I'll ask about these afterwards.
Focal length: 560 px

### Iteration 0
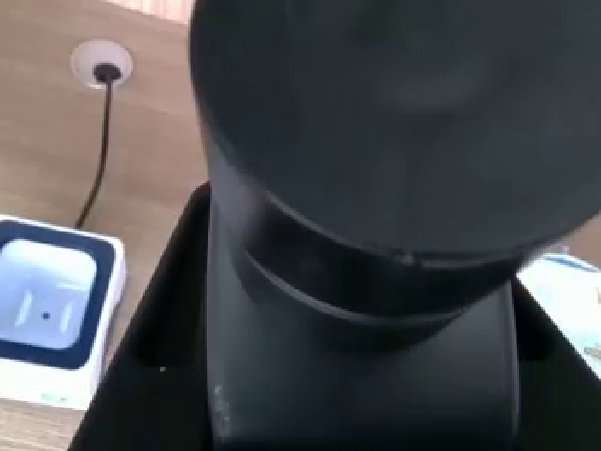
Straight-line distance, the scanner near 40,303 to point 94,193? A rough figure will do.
126 mm

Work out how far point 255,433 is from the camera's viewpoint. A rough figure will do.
68 mm

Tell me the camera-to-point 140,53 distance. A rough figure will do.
542 mm


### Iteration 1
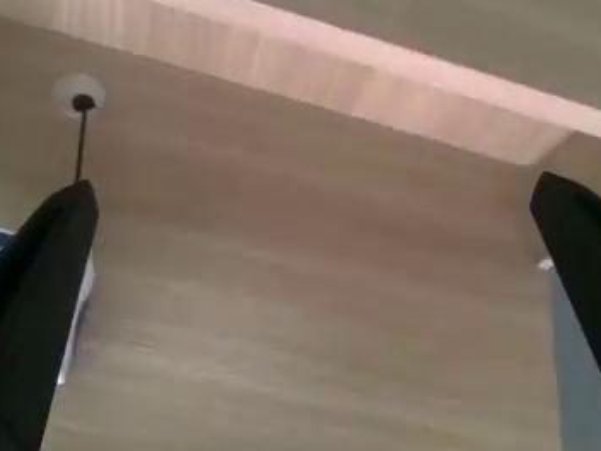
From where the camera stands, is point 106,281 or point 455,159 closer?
Point 106,281

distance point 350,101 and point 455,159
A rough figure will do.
163 mm

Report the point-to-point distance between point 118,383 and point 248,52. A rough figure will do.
374 mm

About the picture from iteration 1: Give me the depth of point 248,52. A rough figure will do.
620 mm

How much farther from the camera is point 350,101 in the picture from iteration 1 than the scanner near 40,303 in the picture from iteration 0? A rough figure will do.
315 mm

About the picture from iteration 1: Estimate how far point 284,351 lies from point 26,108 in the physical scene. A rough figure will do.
375 mm

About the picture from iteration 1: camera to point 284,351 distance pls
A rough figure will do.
568 mm

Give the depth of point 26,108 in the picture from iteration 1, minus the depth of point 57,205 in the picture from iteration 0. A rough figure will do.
123 mm

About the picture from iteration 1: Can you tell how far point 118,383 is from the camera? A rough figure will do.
505 mm

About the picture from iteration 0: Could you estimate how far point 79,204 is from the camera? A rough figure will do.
464 mm

